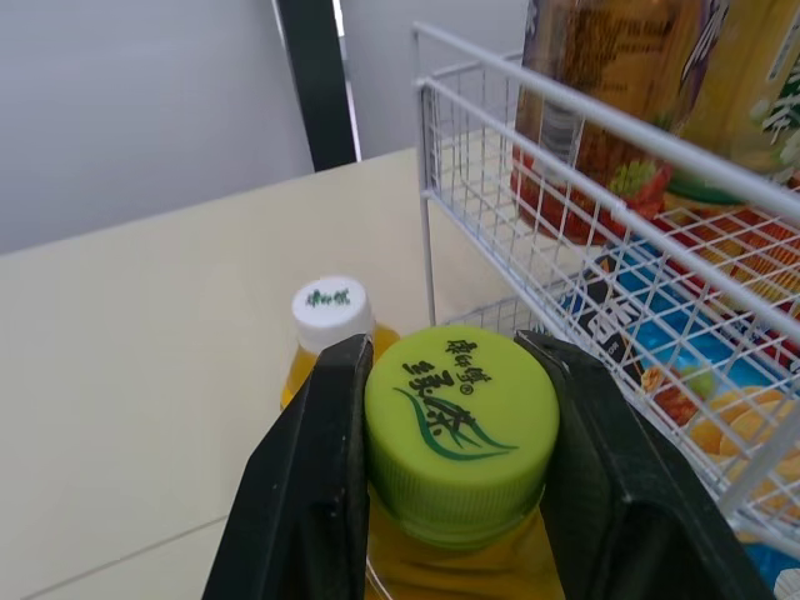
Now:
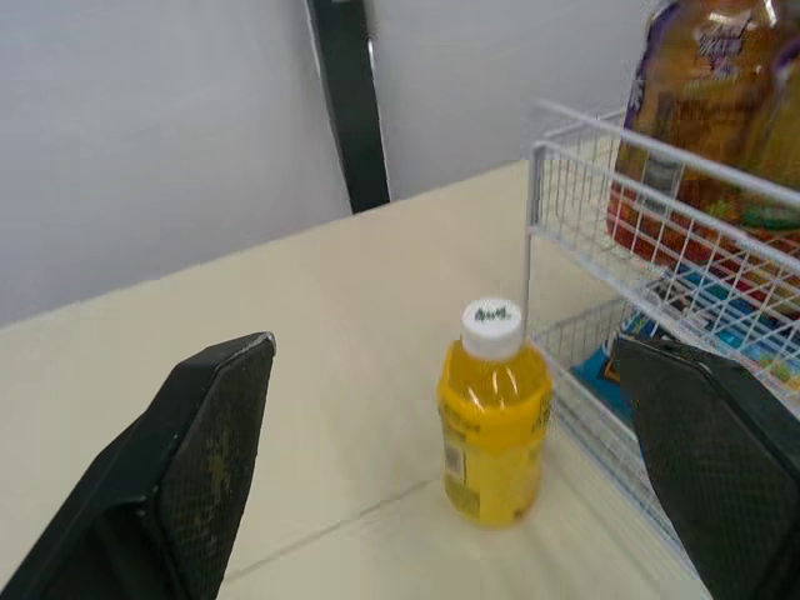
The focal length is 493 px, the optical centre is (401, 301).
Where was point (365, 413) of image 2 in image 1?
[264, 395]
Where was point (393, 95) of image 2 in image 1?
[359, 45]
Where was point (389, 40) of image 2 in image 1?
out of view
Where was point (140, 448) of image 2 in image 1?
on the gripper
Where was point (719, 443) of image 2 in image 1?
on the gripper
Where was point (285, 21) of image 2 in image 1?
out of view
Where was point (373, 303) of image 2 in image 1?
[300, 272]
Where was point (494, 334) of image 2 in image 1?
[324, 322]
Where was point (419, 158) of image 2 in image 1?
[390, 116]
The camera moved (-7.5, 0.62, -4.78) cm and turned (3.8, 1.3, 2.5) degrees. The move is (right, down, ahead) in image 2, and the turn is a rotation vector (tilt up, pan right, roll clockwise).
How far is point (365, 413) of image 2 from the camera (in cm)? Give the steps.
Match in image 1: (264, 395)
Lens distortion: small
Without the rotation = (264, 395) rotated by (-3.8, -1.3, -2.5) degrees = (255, 436)
Shift in x = 255 - 365 = -110 px
Pixels from centre = 255 - 401 = -146 px
Depth = (focal length * move right - pixels from centre * move ahead) / shift = (493 * (-7.5) - (-146) * (-4.78)) / (-110) = (-3697.5 - 697.88) / (-110) = -4395.38 / (-110) = 40.0 cm
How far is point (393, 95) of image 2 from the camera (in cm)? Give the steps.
Match in image 1: (359, 45)
Lens distortion: small
Without the rotation = (359, 45) rotated by (-3.8, -1.3, -2.5) degrees = (339, 87)
Shift in x = 339 - 393 = -54 px
Pixels from centre = 339 - 401 = -62 px
Depth = (focal length * move right - pixels from centre * move ahead) / shift = (493 * (-7.5) - (-62) * (-4.78)) / (-54) = (-3697.5 - 296.36) / (-54) = -3993.86 / (-54) = 74.0 cm
